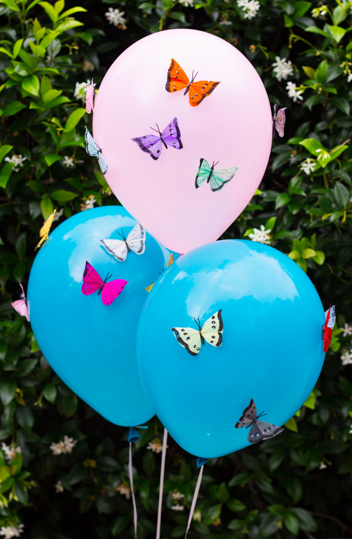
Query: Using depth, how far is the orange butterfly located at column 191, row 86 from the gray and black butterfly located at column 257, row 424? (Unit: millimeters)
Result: I get 481mm.
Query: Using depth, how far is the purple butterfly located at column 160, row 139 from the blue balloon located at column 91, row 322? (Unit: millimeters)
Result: I get 310mm.
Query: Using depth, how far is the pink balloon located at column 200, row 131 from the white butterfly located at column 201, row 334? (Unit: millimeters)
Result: I get 284mm.
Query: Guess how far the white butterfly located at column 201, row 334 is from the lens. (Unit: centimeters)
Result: Close to 99.6cm.
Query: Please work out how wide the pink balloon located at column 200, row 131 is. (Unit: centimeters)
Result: I'd say 25.7cm.
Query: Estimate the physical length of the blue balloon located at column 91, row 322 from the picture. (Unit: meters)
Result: Estimated 0.343m.
